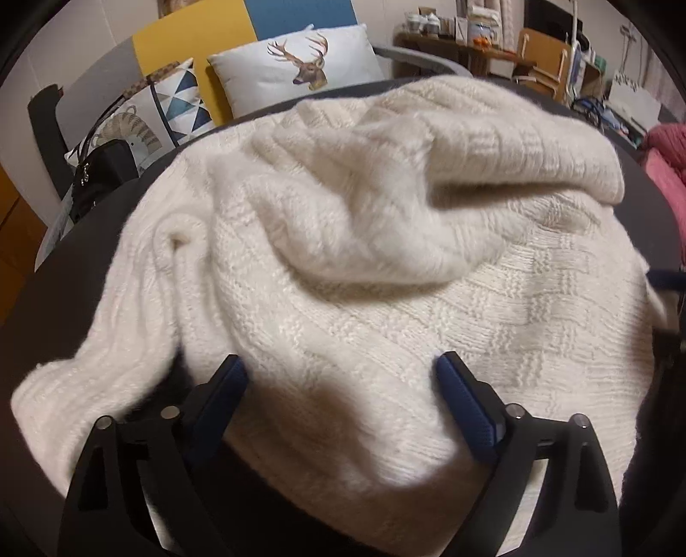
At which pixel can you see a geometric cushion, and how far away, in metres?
(180,99), 0.493 metres

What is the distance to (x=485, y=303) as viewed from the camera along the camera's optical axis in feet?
0.373

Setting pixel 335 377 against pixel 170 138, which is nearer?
pixel 335 377

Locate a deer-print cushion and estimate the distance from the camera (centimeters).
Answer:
(296,64), 55.4 centimeters

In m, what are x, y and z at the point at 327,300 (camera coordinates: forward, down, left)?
(0.123, 0.006, 0.005)

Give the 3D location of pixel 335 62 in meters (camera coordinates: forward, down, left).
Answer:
(0.588, -0.683, 0.008)

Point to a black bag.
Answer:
(103, 180)

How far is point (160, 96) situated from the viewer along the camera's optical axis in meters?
0.454

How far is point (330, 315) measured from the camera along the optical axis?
11.9cm

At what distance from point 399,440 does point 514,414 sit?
0.139ft

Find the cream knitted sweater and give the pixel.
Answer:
[365, 266]

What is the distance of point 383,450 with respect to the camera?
0.273 ft

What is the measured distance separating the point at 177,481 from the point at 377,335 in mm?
94

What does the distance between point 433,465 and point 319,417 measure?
0.164ft

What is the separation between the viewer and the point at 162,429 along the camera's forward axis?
0.061 m

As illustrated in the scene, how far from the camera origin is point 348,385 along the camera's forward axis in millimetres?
97

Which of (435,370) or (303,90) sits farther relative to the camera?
(303,90)

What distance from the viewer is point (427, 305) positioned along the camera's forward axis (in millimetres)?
118

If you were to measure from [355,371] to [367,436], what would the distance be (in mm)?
27

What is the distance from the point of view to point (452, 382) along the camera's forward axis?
0.092m

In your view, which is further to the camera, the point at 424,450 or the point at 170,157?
the point at 170,157
